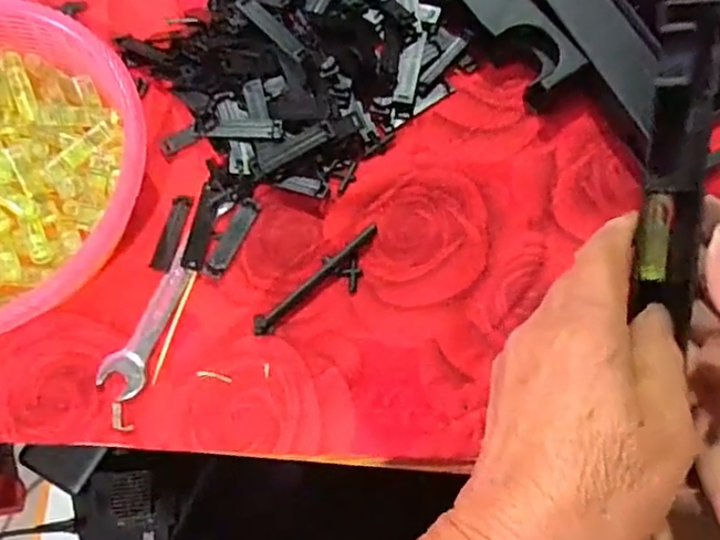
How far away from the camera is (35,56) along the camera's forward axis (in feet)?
1.144

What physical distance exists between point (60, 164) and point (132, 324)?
85mm

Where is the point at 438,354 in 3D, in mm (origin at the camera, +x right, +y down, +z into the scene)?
(38, 40, 316)

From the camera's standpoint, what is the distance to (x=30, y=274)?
31.0cm

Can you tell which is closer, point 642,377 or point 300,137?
point 642,377

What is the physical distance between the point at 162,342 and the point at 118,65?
0.134m

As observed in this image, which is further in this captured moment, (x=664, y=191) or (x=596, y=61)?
(x=596, y=61)

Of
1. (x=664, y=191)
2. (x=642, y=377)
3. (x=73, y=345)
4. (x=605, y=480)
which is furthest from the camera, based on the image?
(x=73, y=345)

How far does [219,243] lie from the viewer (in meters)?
0.336

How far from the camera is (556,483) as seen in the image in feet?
0.713

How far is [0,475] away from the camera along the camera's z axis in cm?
74.8

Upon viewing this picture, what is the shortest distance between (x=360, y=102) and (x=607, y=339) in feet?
0.619

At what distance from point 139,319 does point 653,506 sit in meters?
0.237

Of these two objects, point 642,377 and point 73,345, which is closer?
point 642,377

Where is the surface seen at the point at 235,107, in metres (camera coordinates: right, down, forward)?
(-0.066, -0.085, 0.348)

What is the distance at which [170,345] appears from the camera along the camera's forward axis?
321 mm

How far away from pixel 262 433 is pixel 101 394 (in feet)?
0.262

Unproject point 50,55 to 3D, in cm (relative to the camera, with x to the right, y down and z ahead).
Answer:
(-16.1, -11.2, 34.5)

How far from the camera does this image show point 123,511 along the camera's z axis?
607 mm

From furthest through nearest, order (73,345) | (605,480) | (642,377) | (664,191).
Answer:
(73,345) → (664,191) → (642,377) → (605,480)

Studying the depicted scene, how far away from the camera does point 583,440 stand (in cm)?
22.1

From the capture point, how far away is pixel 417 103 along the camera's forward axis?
358 millimetres

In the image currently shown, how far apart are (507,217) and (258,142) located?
134 millimetres
